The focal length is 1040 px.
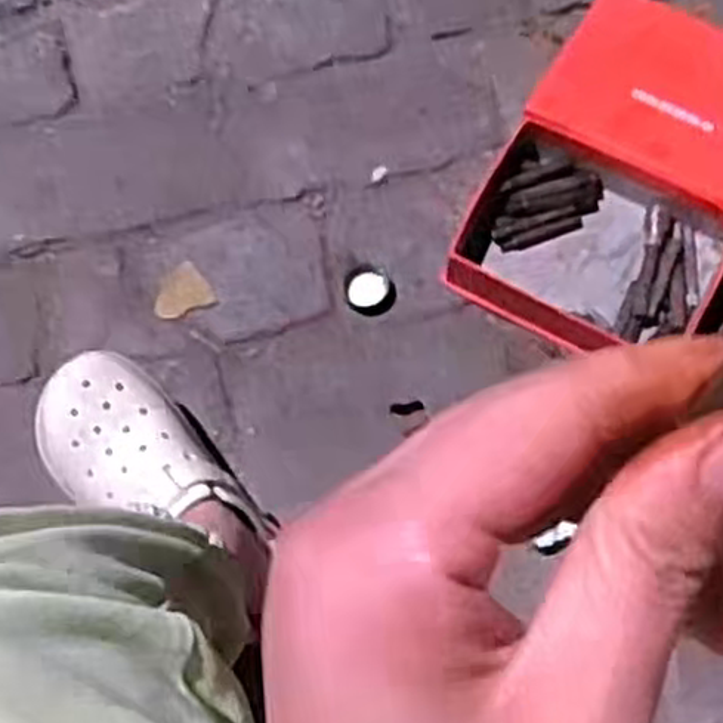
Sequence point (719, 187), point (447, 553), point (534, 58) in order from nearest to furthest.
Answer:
1. point (447, 553)
2. point (719, 187)
3. point (534, 58)

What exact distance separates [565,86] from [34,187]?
18.61 inches

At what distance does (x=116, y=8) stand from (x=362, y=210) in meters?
0.319

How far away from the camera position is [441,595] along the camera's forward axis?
0.148m

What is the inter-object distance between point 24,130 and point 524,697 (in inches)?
36.45

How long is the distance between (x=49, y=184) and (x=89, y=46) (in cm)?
14.7

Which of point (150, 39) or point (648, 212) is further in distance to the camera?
point (150, 39)

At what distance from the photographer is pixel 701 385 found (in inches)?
6.53

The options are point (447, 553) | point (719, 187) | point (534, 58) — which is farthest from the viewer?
point (534, 58)

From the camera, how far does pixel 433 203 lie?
942mm

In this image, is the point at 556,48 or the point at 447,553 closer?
the point at 447,553

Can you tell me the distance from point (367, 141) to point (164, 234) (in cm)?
19.8

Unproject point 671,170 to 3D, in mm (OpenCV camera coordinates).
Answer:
(260, -157, 889)

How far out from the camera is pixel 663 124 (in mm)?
912

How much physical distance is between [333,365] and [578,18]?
407mm

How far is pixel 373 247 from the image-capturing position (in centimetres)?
92.3

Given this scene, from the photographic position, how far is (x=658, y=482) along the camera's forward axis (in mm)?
155

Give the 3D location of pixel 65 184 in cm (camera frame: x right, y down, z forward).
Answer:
(-26.2, -15.4, 95.6)

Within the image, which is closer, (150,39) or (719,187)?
(719,187)

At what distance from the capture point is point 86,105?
3.240 ft

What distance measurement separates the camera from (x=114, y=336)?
89.0 cm

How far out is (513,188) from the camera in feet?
2.984

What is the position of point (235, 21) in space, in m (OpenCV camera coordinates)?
(-0.116, -0.313, 1.016)
